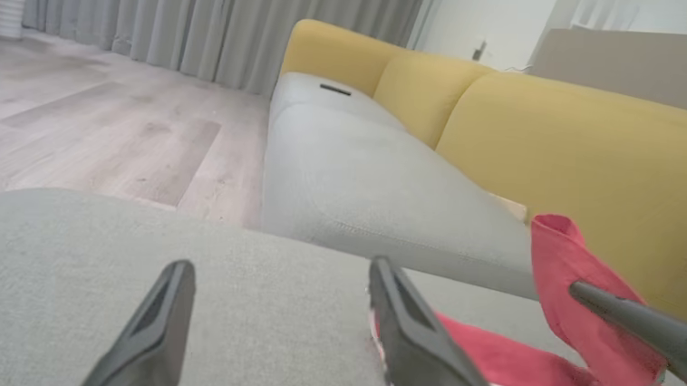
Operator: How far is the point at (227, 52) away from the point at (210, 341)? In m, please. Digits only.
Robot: 3.73
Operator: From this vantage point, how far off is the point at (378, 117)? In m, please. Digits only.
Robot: 1.87
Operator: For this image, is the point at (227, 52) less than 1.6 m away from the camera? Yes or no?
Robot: no
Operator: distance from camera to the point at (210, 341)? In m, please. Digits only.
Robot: 0.29
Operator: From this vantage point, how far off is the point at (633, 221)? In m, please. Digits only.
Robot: 0.88
